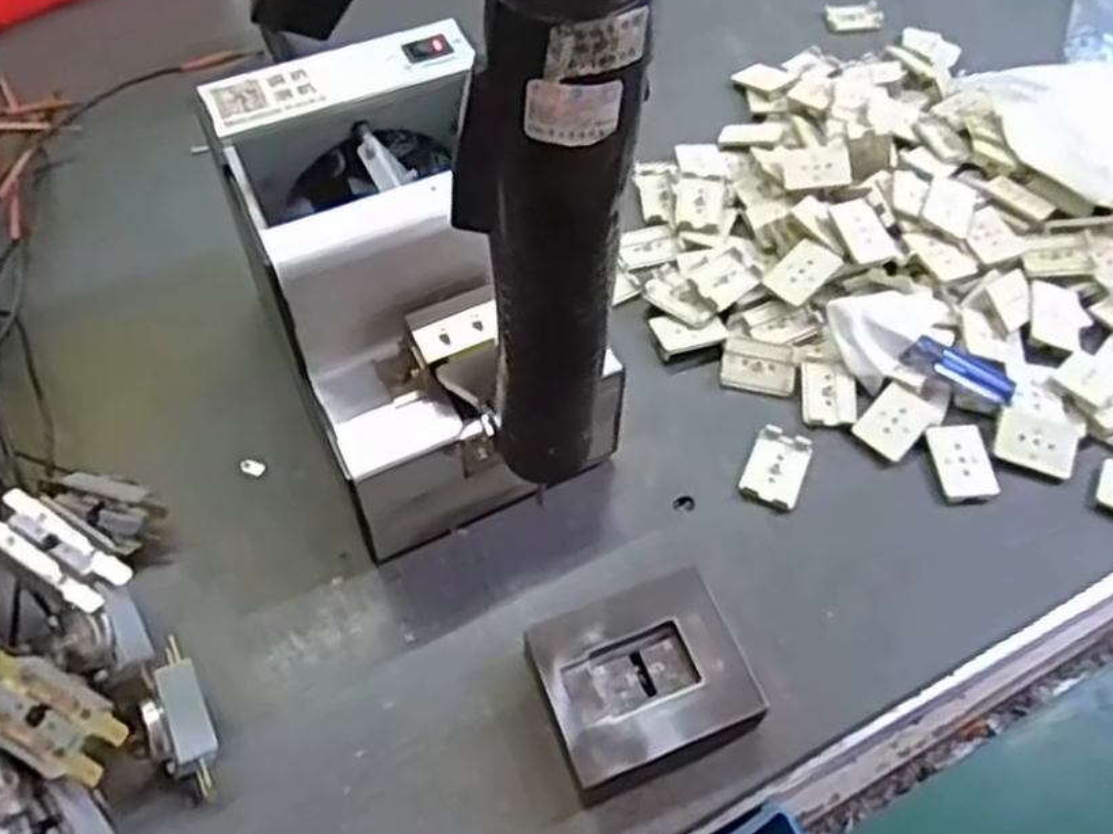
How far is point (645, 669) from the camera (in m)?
0.393
